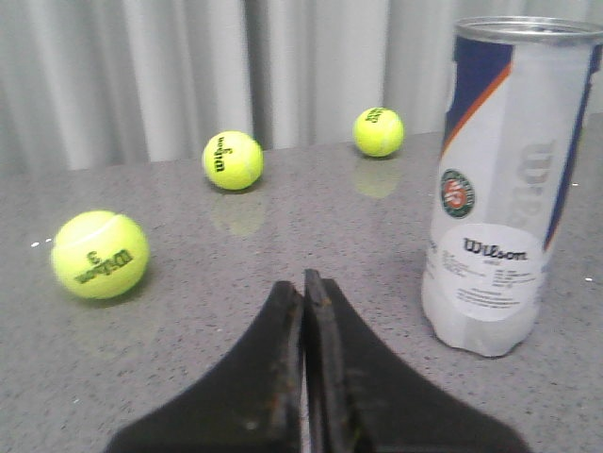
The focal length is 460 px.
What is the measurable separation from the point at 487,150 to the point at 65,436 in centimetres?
27.7

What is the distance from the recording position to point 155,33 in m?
0.56

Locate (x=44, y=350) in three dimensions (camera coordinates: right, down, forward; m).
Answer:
(-0.174, 0.098, 0.314)

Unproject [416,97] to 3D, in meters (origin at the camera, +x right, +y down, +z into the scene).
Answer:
(0.180, -0.170, 0.729)

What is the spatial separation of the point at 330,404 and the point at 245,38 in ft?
1.90

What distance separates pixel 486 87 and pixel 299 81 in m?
0.45

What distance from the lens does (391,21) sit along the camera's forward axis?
666 millimetres

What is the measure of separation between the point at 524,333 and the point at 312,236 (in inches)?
7.93

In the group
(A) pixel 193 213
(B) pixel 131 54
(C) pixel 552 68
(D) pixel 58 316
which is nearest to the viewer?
(C) pixel 552 68

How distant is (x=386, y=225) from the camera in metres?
0.46

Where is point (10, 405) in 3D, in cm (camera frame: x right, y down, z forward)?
(-17.3, 11.8, 27.5)

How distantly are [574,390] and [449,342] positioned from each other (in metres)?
0.07

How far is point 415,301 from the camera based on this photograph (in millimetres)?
356

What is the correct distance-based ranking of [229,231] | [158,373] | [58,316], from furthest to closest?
[229,231]
[58,316]
[158,373]

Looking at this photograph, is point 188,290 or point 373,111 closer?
point 188,290

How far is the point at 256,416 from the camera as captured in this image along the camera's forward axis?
6.2cm

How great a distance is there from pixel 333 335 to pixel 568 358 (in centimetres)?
28.2

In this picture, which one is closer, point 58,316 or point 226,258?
point 58,316

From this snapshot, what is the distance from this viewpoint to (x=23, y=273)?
0.39 metres

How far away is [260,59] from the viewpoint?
0.64 meters

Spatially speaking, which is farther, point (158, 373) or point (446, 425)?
point (158, 373)

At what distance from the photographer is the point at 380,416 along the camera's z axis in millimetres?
62

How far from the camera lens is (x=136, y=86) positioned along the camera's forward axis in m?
0.58
